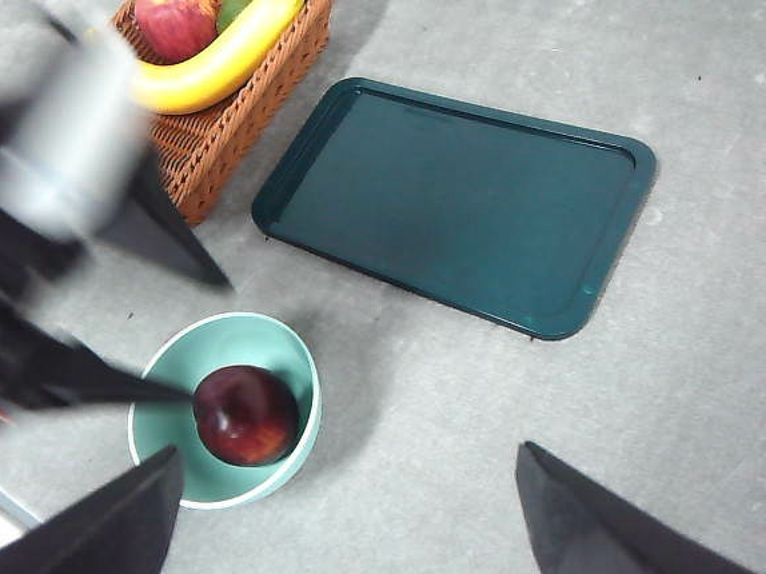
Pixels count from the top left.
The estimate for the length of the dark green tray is 27 cm.
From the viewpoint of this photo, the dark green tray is 44 cm away.
